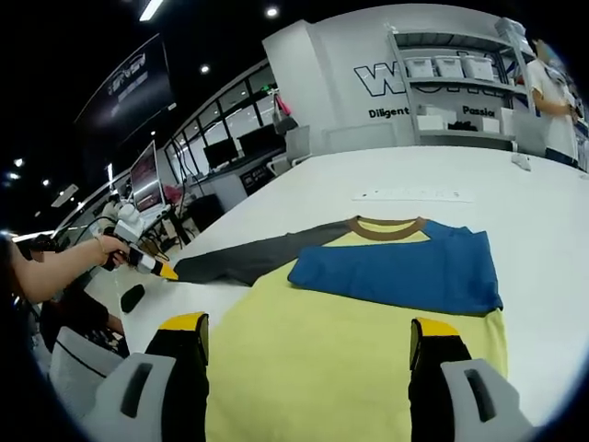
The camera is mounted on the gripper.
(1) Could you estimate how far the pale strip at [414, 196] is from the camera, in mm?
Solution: 387 mm
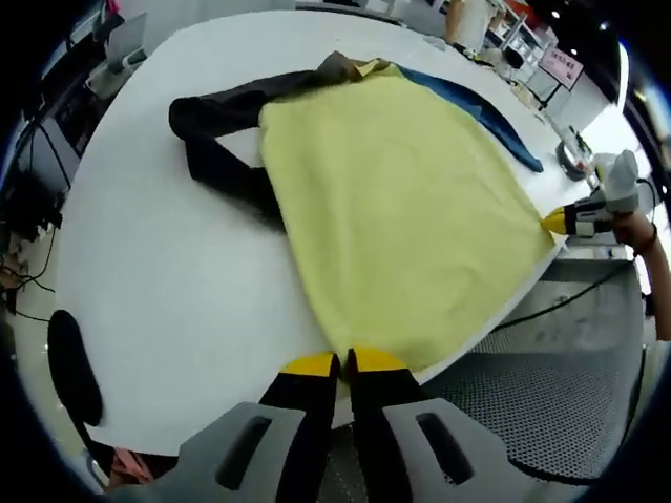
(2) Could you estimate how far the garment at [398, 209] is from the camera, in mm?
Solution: 174 mm
